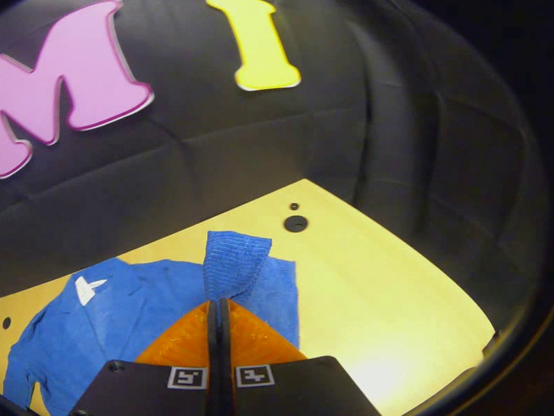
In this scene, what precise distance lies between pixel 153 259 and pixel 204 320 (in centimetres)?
38.3

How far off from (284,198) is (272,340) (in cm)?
49.7

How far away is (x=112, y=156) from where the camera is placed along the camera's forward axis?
309 millimetres

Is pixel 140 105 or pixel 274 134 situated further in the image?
pixel 274 134

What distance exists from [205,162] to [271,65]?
0.920ft

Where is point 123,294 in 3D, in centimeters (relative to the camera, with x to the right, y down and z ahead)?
(-28.0, 19.0, 31.8)

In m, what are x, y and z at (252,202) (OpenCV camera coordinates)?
(-0.062, -0.017, 0.575)

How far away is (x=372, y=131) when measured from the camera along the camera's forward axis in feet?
2.199

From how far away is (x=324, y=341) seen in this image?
25.8 cm

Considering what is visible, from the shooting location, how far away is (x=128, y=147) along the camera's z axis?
1.047ft

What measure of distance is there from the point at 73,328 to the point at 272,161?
621mm

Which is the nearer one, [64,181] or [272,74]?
[64,181]

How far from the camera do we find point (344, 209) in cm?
51.7

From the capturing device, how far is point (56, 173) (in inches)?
9.89

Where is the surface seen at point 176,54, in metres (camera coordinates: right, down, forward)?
(-0.143, -0.304, 0.269)

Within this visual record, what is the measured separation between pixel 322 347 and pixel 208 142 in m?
0.445

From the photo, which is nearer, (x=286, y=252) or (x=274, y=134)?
(x=286, y=252)

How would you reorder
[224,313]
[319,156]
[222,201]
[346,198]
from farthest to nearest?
[346,198], [319,156], [222,201], [224,313]

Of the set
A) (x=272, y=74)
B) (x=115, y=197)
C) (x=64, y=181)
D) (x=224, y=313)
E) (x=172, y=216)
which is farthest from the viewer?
(x=172, y=216)

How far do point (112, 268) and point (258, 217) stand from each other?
361mm

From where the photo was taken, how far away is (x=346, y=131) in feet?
2.057

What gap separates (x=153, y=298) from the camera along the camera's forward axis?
1.031 feet

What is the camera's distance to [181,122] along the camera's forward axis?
1.156ft
